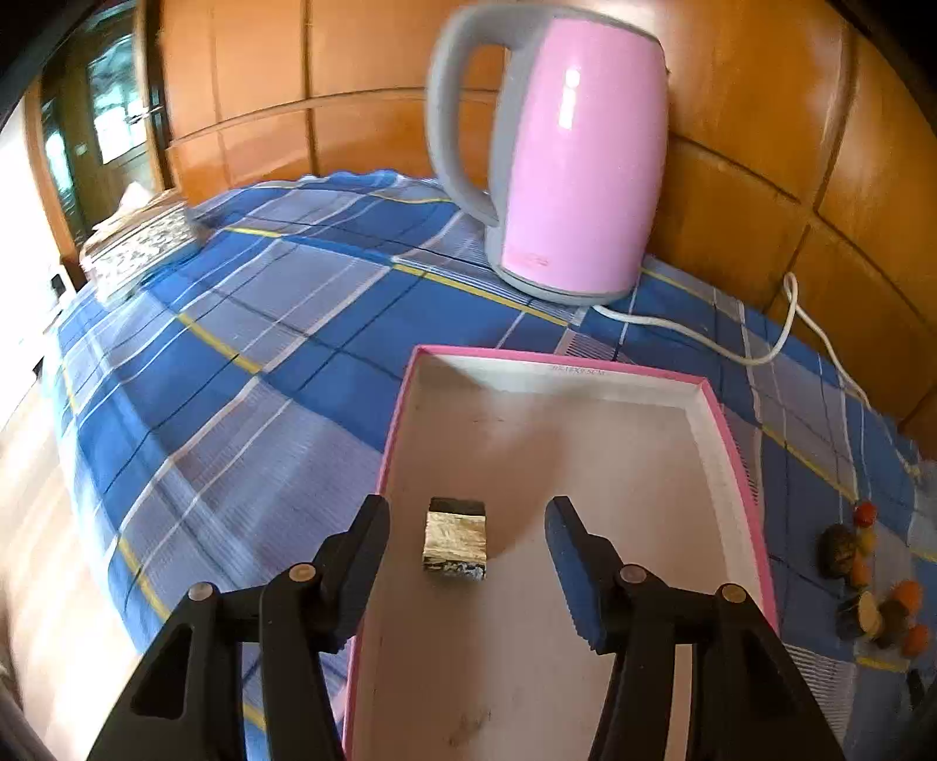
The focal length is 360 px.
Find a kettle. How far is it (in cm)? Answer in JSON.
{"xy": [563, 152], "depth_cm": 19.0}
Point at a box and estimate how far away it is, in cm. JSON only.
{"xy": [712, 410], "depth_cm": 18.3}
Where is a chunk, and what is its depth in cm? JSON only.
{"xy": [455, 539], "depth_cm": 13.0}
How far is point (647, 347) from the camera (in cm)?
25.2
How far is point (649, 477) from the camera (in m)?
0.180
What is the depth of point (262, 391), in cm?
21.3
